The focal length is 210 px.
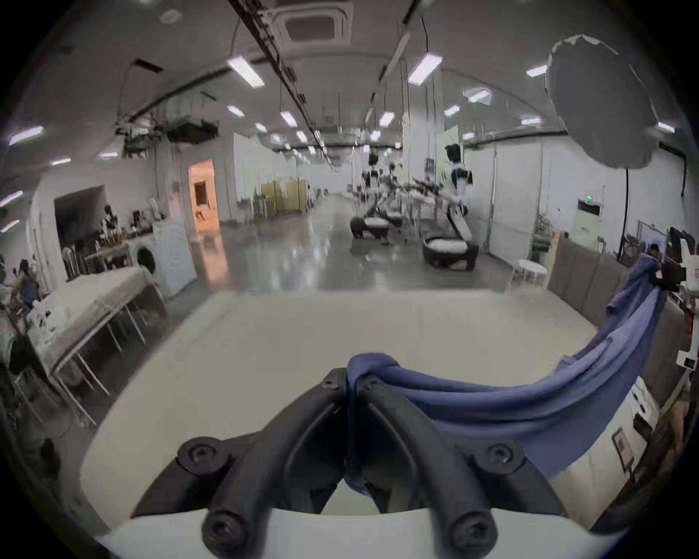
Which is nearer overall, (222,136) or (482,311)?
(482,311)

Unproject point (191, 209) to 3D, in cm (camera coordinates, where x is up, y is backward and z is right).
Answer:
(244.3, -550.6, -544.9)

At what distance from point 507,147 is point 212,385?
384.8cm

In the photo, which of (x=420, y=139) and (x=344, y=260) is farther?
(x=420, y=139)

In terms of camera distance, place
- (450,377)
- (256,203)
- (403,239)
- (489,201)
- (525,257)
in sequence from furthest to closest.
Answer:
(256,203) → (403,239) → (489,201) → (525,257) → (450,377)

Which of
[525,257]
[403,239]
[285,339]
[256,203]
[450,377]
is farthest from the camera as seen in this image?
[256,203]

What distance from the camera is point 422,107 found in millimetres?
4123

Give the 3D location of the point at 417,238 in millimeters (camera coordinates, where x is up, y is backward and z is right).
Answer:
(803, -3793, 1303)

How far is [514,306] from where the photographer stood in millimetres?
807

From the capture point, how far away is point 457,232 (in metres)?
2.388

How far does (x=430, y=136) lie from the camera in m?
4.451

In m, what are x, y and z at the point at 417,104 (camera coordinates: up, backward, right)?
(4.777, -4.106, 1.836)

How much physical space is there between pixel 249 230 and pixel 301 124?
4.624 m

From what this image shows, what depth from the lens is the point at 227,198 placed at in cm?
557.9

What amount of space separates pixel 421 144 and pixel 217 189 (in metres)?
6.342

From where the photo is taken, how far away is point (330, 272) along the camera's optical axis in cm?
248.2

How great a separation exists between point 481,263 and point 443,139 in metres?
2.494

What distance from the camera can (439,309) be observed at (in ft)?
2.683

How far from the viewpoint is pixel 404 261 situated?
2.745 meters

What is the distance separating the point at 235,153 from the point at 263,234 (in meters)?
3.318

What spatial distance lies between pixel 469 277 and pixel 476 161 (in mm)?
2352

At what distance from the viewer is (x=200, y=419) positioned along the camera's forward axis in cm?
35.6

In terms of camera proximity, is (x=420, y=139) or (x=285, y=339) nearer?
(x=285, y=339)
